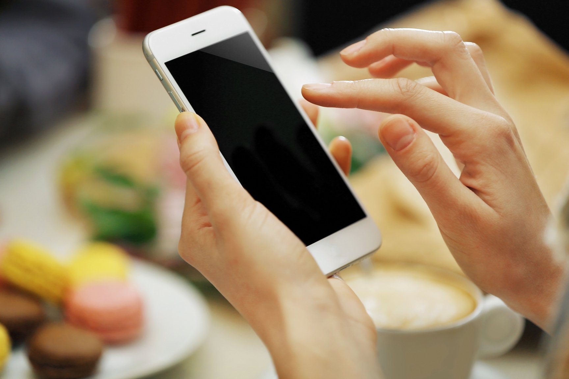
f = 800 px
camera range to the pink macaron at (107, 311): 0.433 m.
farther of the white smartphone at (261, 131) and the yellow macaron at (98, 264): The yellow macaron.
width of the pink macaron at (107, 311) in scene: 0.043 m.
